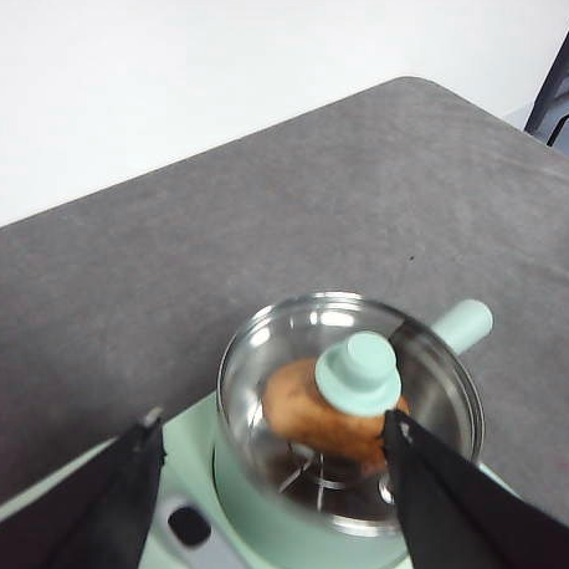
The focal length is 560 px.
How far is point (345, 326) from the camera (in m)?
0.378
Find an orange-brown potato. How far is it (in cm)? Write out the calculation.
Position in the image: (297, 413)
Edges: (271, 376), (380, 467)
Size in pixels = √((380 - 271)² + (467 - 376)²) = 142 px
Physical size ≈ 8.4 cm
Depth = focal length · physical size / size in pixels = 560 · 8.4 / 142 = 33.1 cm
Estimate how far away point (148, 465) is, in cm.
10.9
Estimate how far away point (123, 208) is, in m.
0.626
